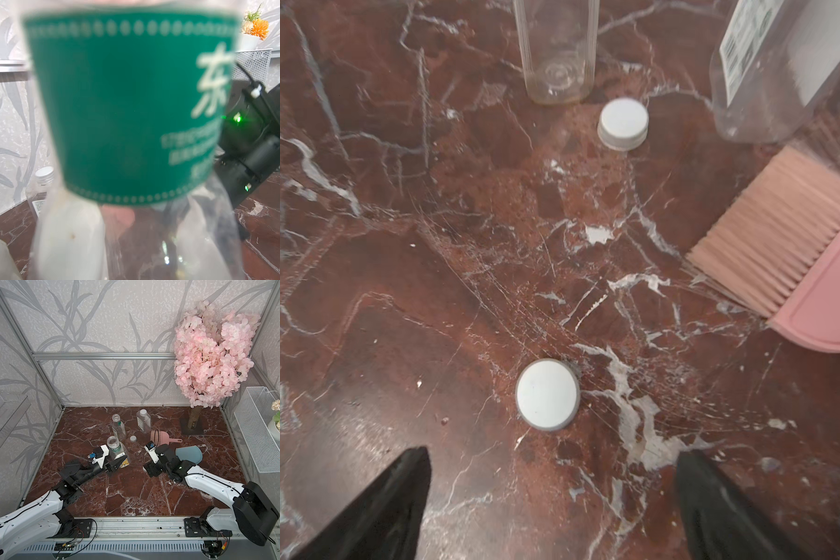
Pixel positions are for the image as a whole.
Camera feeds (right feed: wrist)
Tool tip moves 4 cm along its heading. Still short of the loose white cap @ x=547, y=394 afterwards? yep
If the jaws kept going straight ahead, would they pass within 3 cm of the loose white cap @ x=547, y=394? nope
